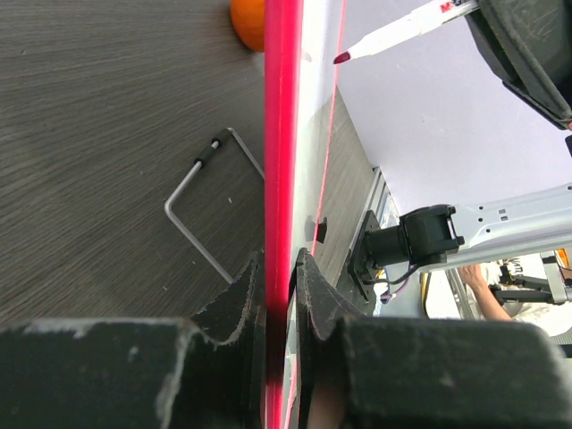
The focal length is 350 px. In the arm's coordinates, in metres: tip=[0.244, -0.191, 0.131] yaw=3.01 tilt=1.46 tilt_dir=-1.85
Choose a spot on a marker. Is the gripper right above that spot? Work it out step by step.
Marker: pixel (438, 12)
Spot straight below the gripper: (117, 304)
Gap right in the image ≈ -0.013 m, after correcting for the viewing angle (in raw pixels, the point is right of the landing spot)
Gap up in the image ≈ 0.076 m
Image right, in the arm's axes = (cos(yaw), sin(yaw)) = (cos(3.01), sin(3.01)) = (-0.991, 0.131)
Image up, in the arm's axes = (-sin(yaw), cos(yaw)) = (-0.131, -0.991)
Move = gap right · image right + gap up · image up = -0.013 · (-0.991, 0.131) + 0.076 · (-0.131, -0.991) = (0.003, -0.077) m
Goal = tip + move = (0.244, -0.191) + (0.003, -0.077) = (0.247, -0.268) m
Length of the move = √(0.003² + (-0.077)²) = 0.077 m
Lined up (within 0.02 m)? 0.077 ≥ 0.02, so no
